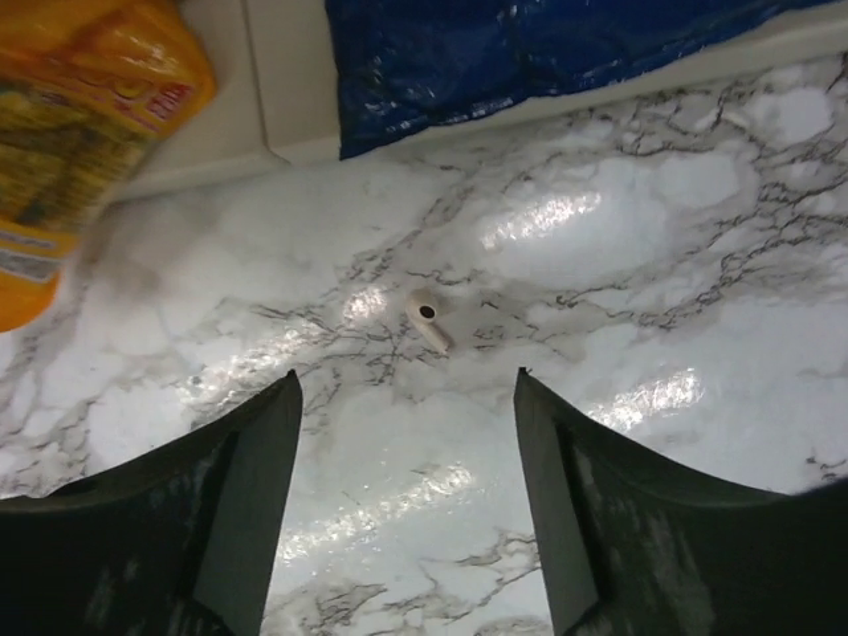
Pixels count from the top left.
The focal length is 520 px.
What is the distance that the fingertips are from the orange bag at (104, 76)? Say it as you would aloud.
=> Sixteen centimetres.
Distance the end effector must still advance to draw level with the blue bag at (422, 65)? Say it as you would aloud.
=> Ten centimetres.
